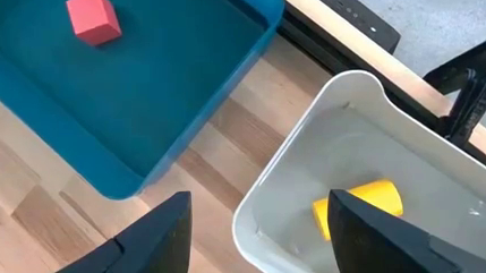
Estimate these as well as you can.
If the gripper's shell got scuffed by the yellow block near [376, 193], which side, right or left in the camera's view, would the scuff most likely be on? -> Right
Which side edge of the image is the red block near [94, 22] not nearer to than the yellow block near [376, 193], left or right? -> Right
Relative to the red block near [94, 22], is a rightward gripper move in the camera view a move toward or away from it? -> Away from
